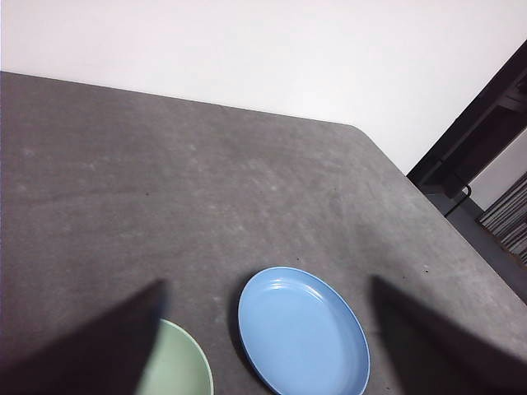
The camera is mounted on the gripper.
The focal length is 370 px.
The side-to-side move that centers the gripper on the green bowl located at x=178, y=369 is 9 centimeters left.
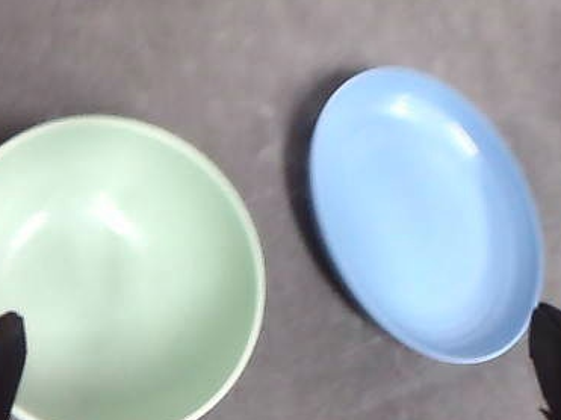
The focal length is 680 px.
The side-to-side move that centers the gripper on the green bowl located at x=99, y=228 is 9 centimeters left.
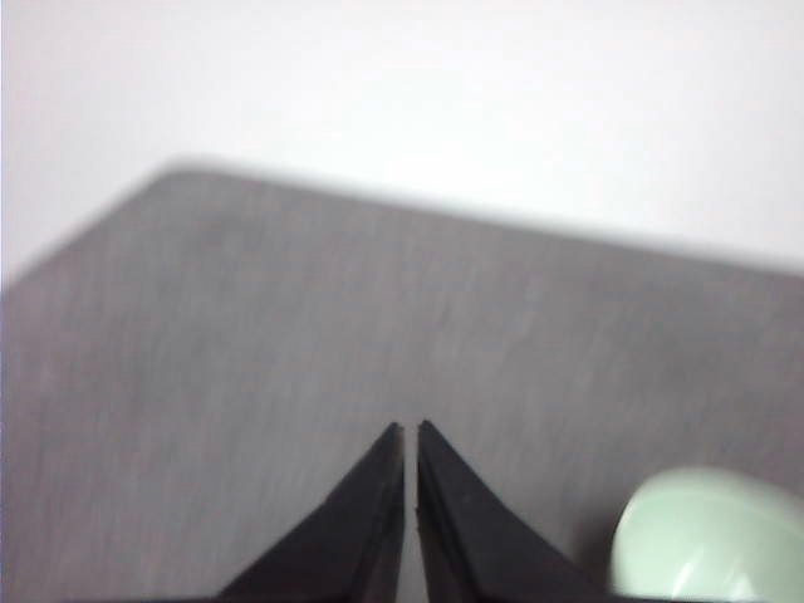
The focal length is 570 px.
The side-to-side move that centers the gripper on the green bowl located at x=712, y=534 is 16 centimeters right.
